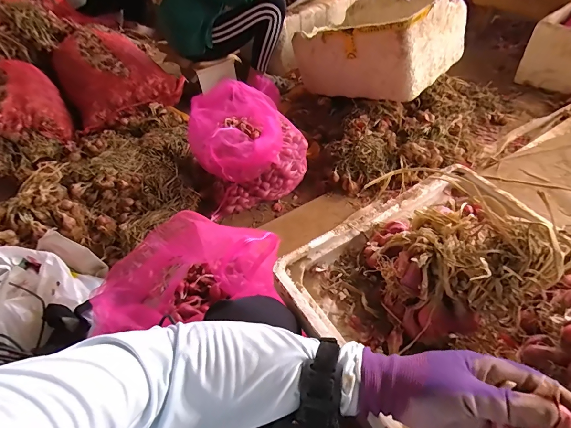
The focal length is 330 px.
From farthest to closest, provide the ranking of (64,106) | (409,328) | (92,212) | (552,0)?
1. (552,0)
2. (64,106)
3. (92,212)
4. (409,328)

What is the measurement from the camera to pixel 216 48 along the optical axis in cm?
139.0

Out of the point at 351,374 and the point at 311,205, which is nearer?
the point at 351,374

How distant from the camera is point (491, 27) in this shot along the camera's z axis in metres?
1.838

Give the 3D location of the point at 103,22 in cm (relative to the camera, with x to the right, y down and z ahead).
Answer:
(-106.1, -111.9, 190.8)

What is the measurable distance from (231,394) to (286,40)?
5.412ft

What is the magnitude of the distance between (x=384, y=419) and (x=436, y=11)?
1.285 metres

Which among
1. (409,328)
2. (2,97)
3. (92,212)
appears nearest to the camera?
(409,328)

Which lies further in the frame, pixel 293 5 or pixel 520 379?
pixel 293 5

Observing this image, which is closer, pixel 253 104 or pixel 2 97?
pixel 253 104

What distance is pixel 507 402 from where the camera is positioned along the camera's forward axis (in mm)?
244

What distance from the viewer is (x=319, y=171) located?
117.5cm

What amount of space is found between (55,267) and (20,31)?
1501mm

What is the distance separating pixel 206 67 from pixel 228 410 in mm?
1468

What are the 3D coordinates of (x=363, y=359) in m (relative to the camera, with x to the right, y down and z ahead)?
(0.070, 0.131, 0.294)

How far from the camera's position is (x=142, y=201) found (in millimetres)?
1018

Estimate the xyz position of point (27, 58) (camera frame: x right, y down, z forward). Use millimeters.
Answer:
(-1221, -734, 1549)

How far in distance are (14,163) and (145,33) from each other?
1.550 m

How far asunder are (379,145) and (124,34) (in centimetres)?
176.3

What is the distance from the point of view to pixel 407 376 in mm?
276

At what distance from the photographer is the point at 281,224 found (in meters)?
1.032

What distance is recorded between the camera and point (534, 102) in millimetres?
1401

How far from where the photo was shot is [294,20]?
156.6 cm
